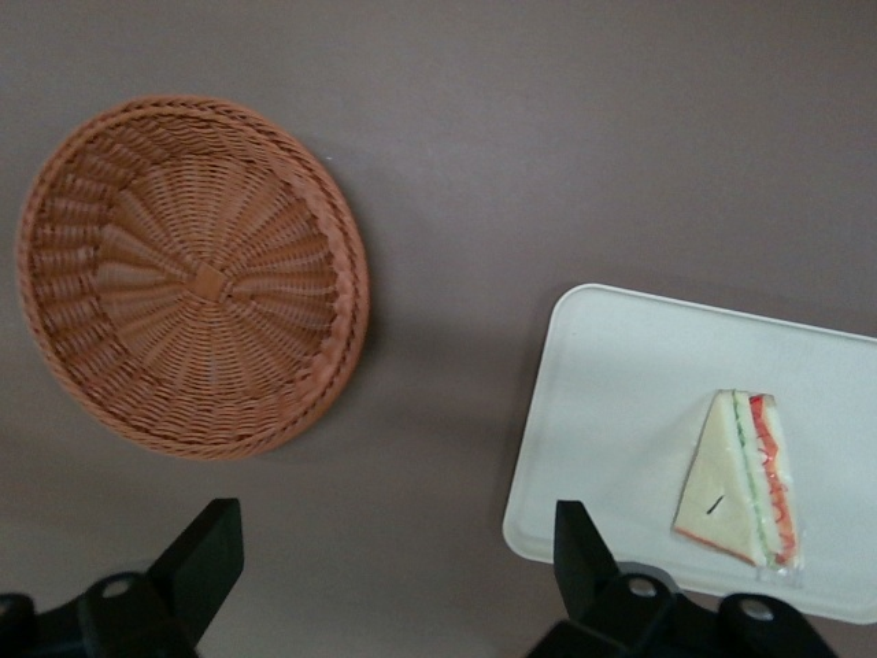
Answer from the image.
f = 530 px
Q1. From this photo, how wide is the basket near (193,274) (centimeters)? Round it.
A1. ~29 cm.

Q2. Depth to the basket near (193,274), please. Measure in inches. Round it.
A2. ~18 in.

